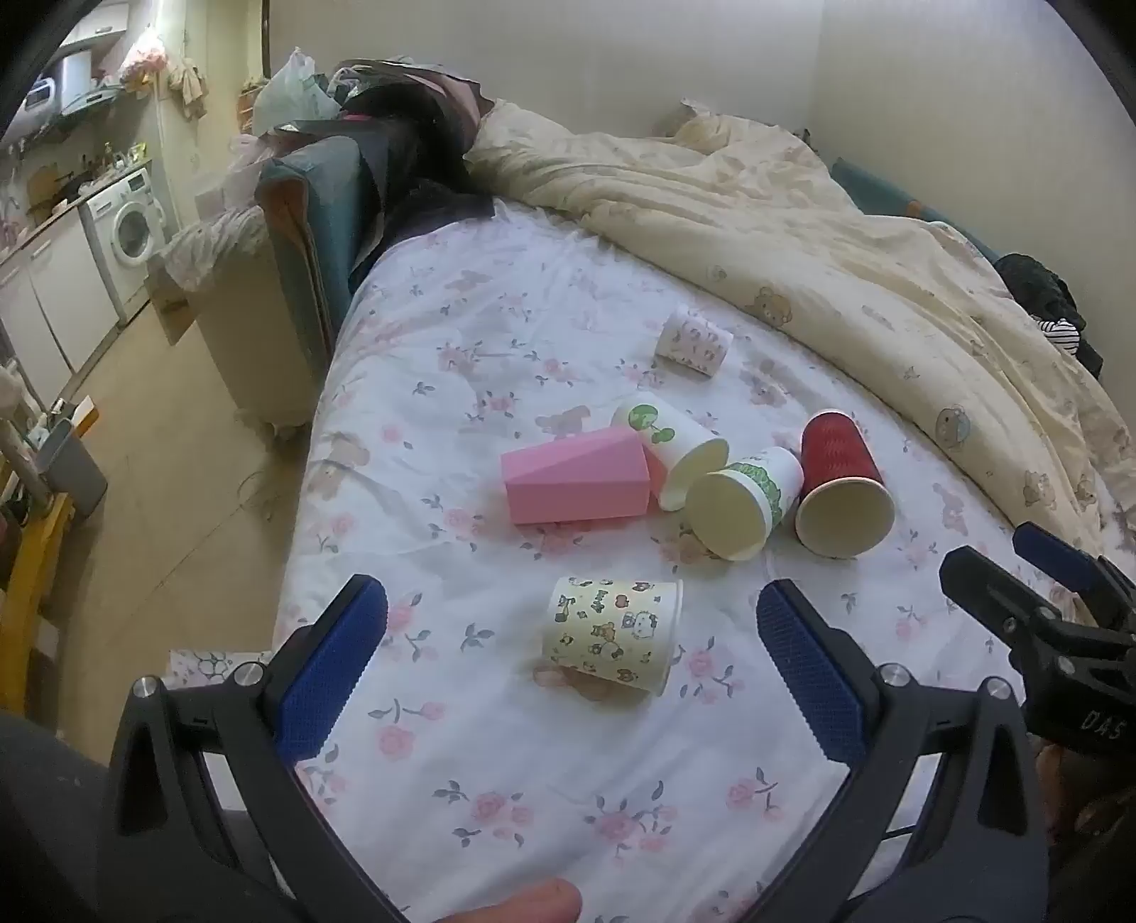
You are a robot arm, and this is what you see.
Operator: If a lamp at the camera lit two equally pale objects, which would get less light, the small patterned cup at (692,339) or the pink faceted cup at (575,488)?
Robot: the small patterned cup
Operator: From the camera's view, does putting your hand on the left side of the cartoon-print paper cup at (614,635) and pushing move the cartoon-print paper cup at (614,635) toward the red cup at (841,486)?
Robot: yes
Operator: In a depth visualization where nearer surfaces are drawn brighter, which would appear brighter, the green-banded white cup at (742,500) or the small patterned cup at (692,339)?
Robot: the green-banded white cup
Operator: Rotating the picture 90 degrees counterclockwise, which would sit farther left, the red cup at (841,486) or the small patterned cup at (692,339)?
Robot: the small patterned cup
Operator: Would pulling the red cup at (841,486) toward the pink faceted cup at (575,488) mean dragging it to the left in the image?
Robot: yes
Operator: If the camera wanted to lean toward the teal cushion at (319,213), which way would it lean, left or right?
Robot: left
